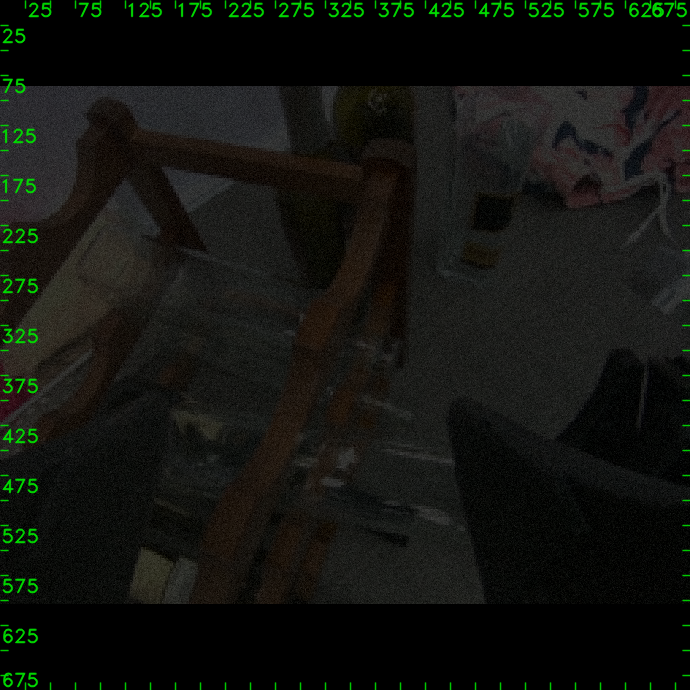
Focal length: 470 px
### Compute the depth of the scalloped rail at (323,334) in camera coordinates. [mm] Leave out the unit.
219

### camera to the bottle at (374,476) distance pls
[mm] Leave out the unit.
289

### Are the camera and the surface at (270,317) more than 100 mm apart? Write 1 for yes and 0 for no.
1

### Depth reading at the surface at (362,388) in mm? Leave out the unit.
342

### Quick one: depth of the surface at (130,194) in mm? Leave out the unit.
594

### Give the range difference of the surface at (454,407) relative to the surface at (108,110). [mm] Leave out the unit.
-160

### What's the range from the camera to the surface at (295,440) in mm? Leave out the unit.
220

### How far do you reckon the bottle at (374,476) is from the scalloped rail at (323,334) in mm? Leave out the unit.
114

